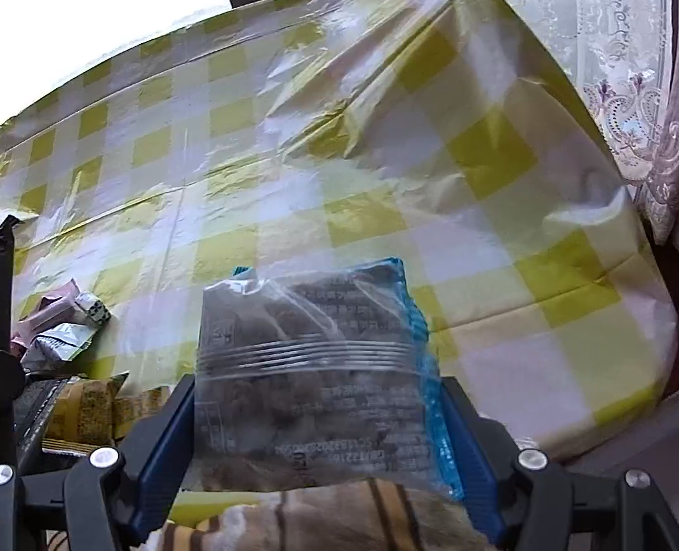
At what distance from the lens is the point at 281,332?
10.0 centimetres

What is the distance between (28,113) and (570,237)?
0.78 meters

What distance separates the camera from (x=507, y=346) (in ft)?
0.64

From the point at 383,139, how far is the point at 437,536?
290 mm

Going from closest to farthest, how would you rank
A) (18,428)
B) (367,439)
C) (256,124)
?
1. (367,439)
2. (18,428)
3. (256,124)

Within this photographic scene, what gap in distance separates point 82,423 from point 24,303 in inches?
9.70

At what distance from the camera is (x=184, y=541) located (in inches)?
4.60

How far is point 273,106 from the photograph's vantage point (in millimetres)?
418

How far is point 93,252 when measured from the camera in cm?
35.1

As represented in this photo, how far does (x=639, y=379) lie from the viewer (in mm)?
159

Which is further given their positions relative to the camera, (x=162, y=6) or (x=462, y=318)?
(x=162, y=6)

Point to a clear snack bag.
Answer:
[309, 379]

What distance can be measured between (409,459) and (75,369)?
25.9 centimetres

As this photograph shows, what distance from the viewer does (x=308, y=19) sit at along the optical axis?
1.499 feet

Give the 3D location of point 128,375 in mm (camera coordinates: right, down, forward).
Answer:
(-141, 67, 230)

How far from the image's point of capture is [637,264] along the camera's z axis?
18.7 centimetres

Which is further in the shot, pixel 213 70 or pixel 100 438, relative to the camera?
pixel 213 70

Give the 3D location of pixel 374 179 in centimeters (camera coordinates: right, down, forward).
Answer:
(2.9, -7.8, 31.3)
